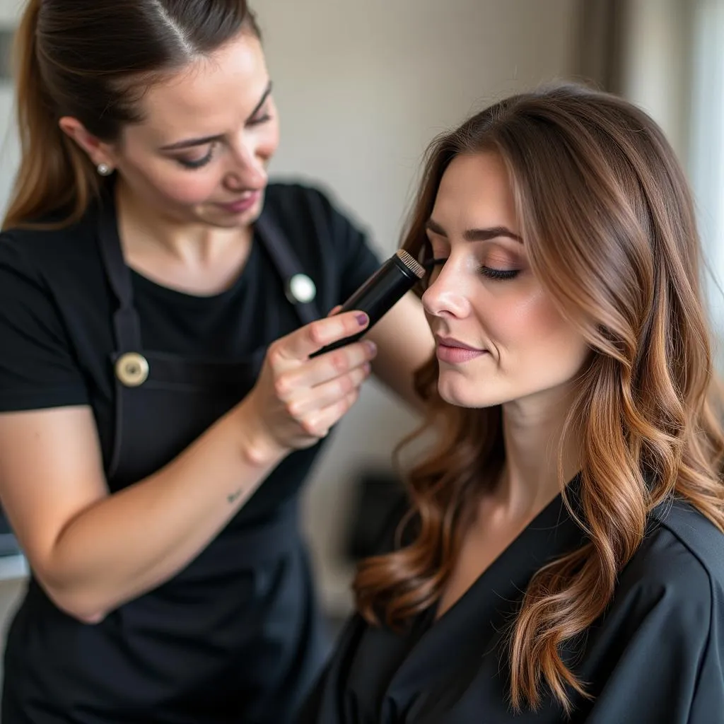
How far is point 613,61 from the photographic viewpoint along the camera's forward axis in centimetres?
222

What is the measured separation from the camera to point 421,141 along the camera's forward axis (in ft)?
8.93

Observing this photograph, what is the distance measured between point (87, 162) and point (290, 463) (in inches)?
19.3

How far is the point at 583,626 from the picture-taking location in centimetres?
84

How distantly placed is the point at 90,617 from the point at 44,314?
1.26 feet

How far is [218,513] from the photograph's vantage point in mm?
1010

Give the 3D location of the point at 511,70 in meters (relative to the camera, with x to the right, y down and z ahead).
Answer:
(0.47, -0.91, 2.67)

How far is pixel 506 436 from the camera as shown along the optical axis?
1.05 meters

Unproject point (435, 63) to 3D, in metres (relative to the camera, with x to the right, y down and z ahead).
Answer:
(0.23, -0.93, 2.66)

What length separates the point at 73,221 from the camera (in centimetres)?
113

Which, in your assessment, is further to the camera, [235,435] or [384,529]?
[384,529]

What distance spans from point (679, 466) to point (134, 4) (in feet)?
2.50

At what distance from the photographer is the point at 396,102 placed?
2.67 m

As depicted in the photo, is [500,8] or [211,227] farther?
[500,8]

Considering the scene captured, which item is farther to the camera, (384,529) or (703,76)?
(703,76)

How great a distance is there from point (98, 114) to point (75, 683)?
73cm

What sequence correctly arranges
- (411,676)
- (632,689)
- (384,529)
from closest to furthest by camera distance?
(632,689) < (411,676) < (384,529)

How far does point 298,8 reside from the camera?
8.42 feet

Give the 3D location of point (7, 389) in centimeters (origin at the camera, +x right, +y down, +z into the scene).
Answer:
(-41, 3, 99)

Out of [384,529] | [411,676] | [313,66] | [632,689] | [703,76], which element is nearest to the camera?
[632,689]

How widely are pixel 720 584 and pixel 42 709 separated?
867 millimetres

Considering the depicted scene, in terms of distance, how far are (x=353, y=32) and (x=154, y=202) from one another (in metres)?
1.76

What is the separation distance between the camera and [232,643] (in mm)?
1201
